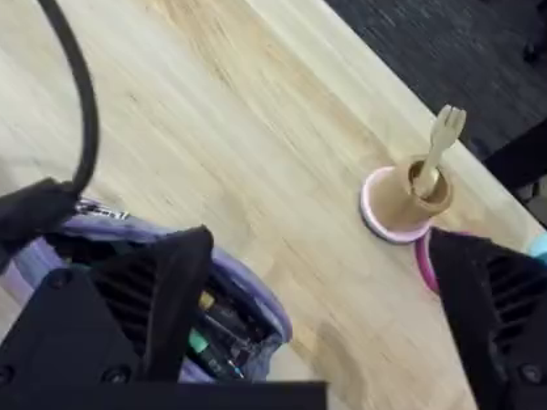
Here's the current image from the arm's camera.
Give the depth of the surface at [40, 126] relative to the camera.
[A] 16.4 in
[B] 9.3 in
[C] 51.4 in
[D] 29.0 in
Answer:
A
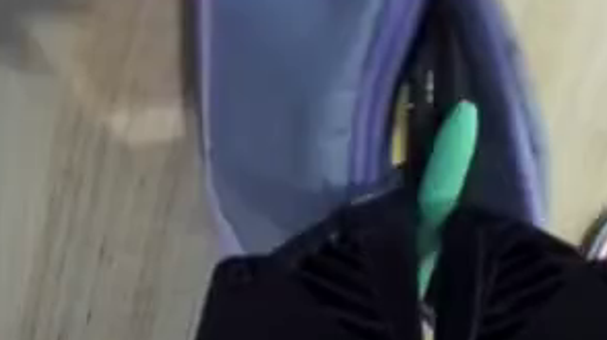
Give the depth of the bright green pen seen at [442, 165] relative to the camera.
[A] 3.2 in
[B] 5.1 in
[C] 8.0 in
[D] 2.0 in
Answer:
C
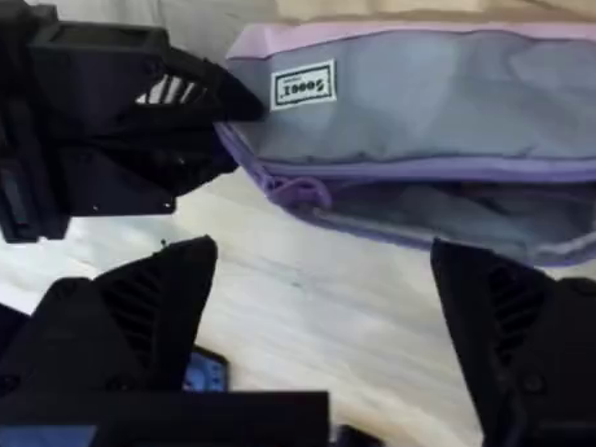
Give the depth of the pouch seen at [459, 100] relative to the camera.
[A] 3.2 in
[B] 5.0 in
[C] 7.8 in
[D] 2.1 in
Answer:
C
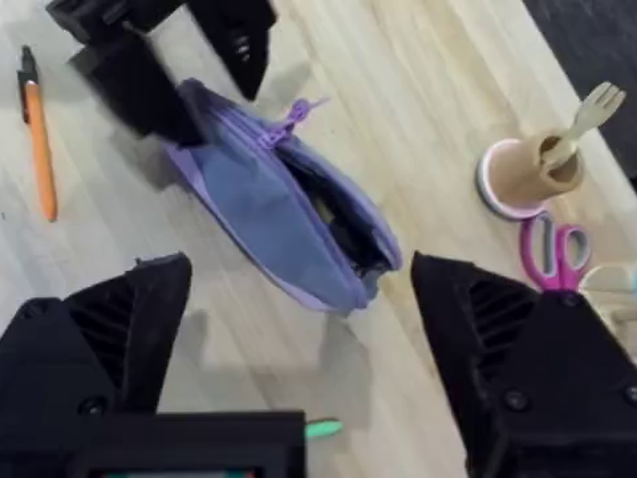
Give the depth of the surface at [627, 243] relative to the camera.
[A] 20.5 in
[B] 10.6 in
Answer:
A
